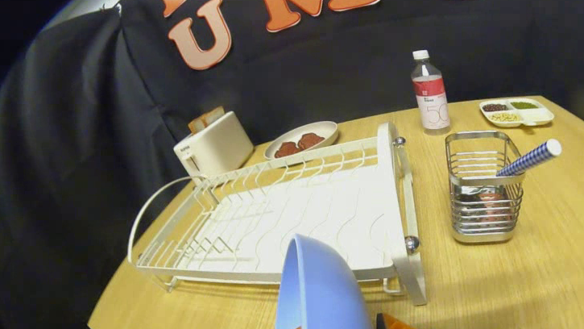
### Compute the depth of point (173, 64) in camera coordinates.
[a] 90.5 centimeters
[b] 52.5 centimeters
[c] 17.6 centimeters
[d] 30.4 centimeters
[a] 90.5 centimeters

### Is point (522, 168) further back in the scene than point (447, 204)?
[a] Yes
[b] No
[b] No

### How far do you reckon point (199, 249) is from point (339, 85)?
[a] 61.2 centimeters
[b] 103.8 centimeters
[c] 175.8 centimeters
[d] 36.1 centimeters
[a] 61.2 centimeters

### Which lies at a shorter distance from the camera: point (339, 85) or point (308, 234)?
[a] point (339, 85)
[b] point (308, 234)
[b] point (308, 234)

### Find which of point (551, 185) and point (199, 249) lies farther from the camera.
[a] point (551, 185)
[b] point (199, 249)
[b] point (199, 249)

